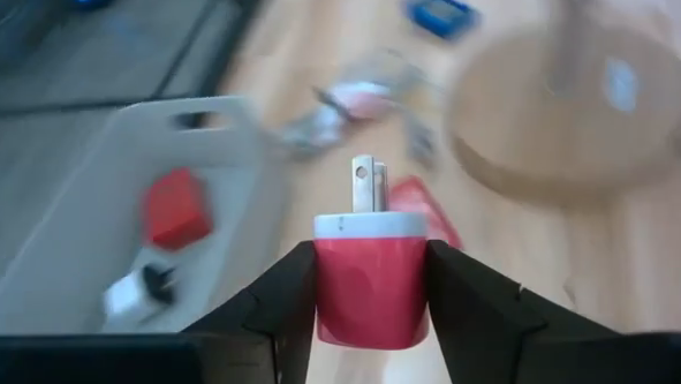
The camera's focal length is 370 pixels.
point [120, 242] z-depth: 30.6 centimeters
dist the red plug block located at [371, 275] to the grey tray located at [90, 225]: 27.6 centimeters
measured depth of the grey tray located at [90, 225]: 28.4 centimeters
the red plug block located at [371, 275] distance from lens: 9.3 centimeters
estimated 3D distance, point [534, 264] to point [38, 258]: 32.3 centimeters
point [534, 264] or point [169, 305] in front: point [534, 264]
